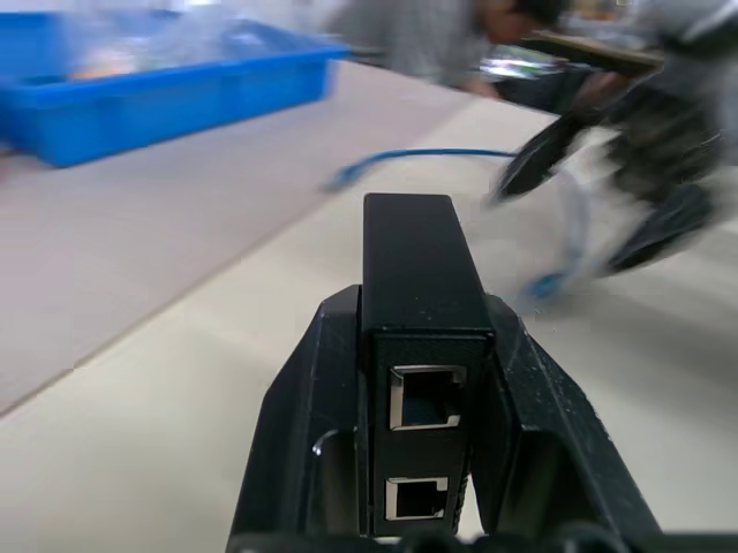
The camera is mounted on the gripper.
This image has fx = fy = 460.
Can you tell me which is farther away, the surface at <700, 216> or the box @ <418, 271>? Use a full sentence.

In terms of distance to the camera, between the surface at <700, 216> and the box @ <418, 271> the larger belongs to the surface at <700, 216>.

